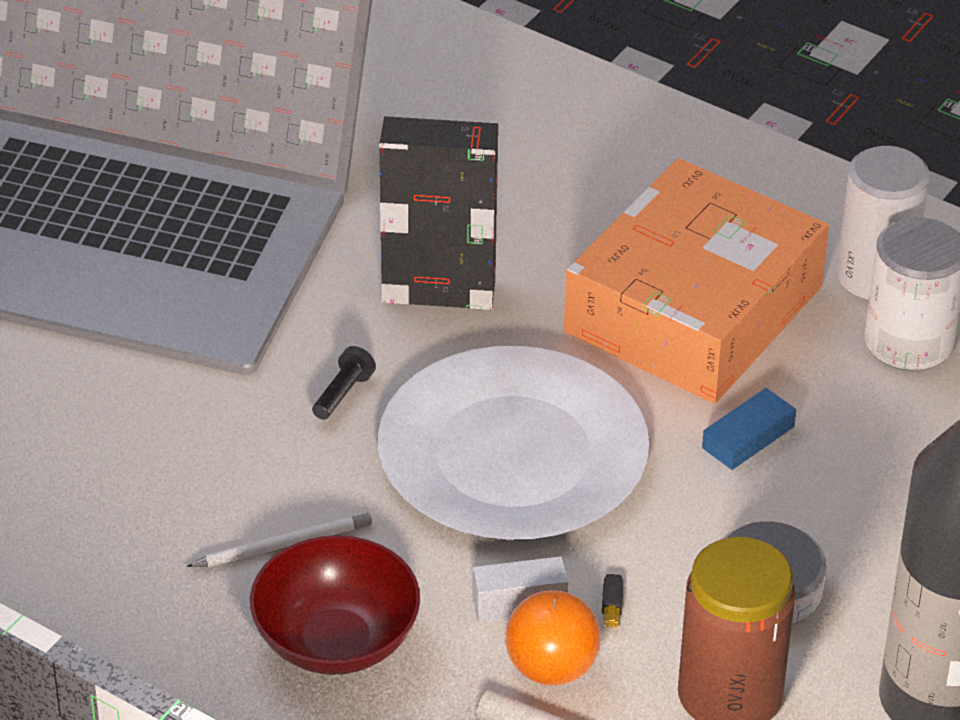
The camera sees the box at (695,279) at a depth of 2.53 m.
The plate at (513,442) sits 2.49 m from the camera.
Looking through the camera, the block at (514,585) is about 2.34 m away.
